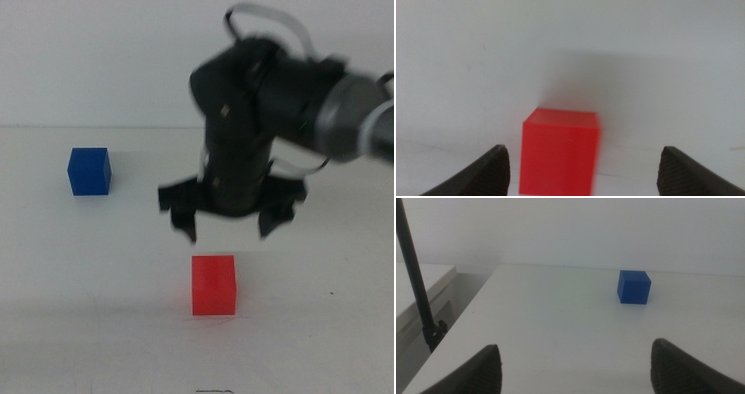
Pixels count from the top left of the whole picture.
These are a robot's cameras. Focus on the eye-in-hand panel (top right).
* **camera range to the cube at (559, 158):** 6.1 in
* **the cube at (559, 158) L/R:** left
